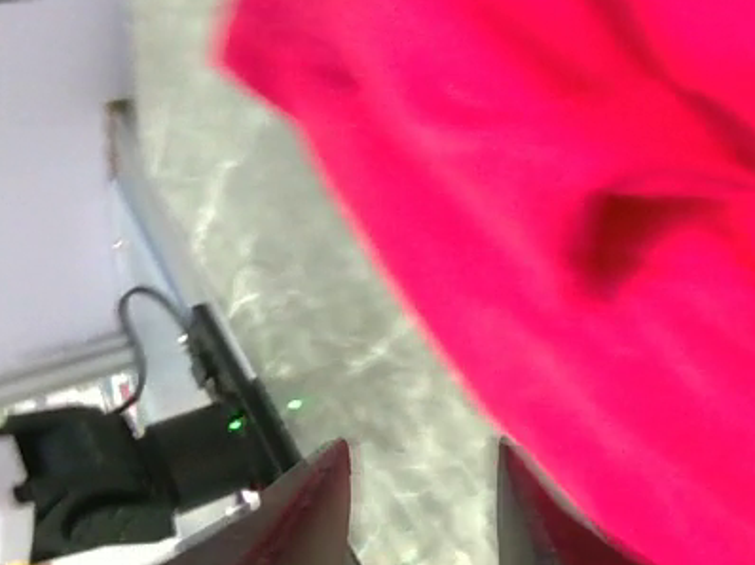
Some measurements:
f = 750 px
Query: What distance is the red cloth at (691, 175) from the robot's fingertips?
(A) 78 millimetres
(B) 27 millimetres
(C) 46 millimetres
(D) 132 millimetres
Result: A
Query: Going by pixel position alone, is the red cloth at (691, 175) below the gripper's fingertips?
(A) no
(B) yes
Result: A
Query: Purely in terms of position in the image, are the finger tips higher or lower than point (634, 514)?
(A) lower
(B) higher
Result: B
